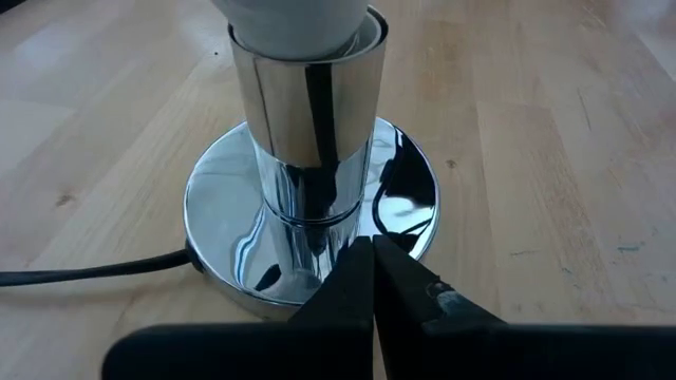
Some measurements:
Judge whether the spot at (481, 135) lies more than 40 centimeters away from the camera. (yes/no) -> no
